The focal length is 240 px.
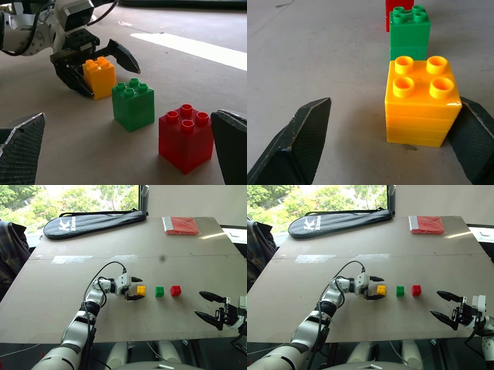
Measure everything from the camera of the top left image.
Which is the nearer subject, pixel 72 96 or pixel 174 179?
pixel 174 179

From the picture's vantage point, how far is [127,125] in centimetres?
24.2

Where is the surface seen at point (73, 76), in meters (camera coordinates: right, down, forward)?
(-0.066, -0.022, 0.316)

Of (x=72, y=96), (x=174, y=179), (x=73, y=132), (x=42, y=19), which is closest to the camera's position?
(x=174, y=179)

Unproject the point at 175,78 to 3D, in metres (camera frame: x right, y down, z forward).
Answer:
(0.071, -0.020, 0.335)

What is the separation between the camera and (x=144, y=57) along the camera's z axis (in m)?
0.407

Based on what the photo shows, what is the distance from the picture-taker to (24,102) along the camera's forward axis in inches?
12.21

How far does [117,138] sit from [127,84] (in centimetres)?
5.8

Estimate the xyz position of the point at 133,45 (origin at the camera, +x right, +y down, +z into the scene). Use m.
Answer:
(0.019, -0.090, 0.466)

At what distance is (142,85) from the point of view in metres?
0.243

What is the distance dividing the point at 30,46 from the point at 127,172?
0.897 feet

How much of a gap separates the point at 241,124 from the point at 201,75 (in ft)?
0.862

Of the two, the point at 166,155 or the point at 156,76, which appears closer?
the point at 166,155

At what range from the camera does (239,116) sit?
8.9 cm

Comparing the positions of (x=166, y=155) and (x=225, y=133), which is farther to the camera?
(x=166, y=155)

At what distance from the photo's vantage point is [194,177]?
0.187 m

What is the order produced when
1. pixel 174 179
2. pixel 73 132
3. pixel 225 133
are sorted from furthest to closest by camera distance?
pixel 73 132
pixel 174 179
pixel 225 133

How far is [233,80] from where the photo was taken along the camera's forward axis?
31.4 cm

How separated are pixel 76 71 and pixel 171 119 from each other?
0.174 metres

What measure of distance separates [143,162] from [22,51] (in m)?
0.277

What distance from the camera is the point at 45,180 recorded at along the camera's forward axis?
0.195 m

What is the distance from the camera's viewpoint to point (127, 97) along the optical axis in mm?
230

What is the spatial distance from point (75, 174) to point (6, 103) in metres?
0.168
